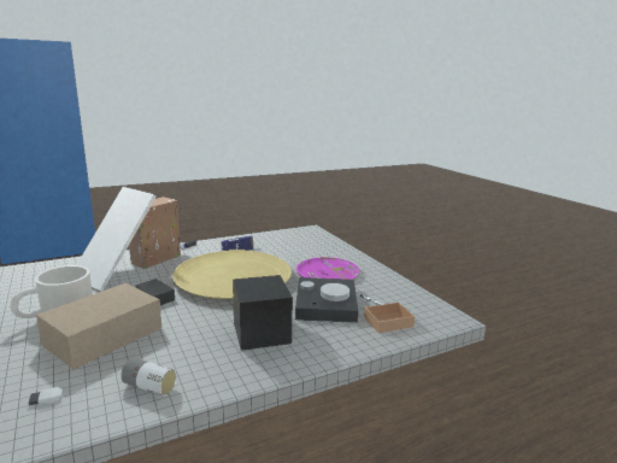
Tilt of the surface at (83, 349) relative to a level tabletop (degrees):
90
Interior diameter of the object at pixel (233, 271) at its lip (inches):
9
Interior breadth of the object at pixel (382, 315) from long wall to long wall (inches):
2
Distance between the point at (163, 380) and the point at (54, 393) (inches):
5
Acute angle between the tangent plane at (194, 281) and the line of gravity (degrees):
89
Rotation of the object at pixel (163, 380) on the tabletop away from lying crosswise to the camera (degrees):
22
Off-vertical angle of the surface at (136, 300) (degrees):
89
